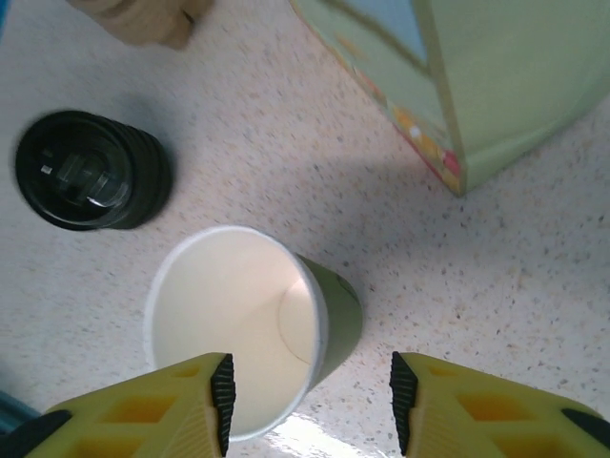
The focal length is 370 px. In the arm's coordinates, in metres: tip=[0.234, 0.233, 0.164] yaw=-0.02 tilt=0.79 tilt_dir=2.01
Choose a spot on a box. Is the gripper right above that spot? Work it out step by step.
Box: pixel (475, 78)
Where the gripper would land: (412, 340)
Error right in the image ≈ 0.045 m
Error up in the image ≈ 0.085 m
Image right, in the arm's axes = (cos(yaw), sin(yaw)) = (cos(-0.02), sin(-0.02)) = (1.000, -0.020)
Image up, in the arm's axes = (-sin(yaw), cos(yaw)) = (0.020, 1.000)
Move = error right · image right + error up · image up = 0.045 · (1.000, -0.020) + 0.085 · (0.020, 1.000) = (0.047, 0.084) m
Goal = tip + move = (0.234, 0.233) + (0.047, 0.084) = (0.281, 0.317) m
Length of the move = √(0.047² + 0.084²) = 0.096 m
Lined up (within 0.02 m)? 0.096 ≥ 0.02, so no
